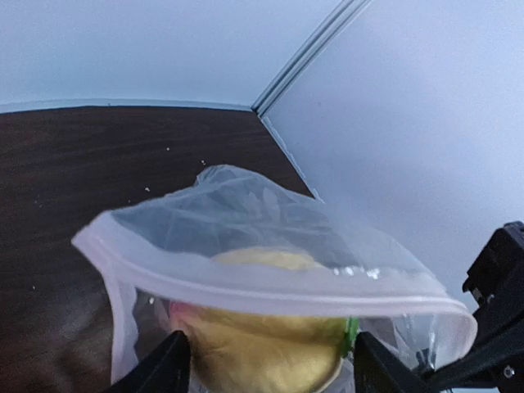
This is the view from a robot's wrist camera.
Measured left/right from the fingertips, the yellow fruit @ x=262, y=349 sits 0.003 metres left.
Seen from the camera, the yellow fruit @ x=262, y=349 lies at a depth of 0.079 metres.
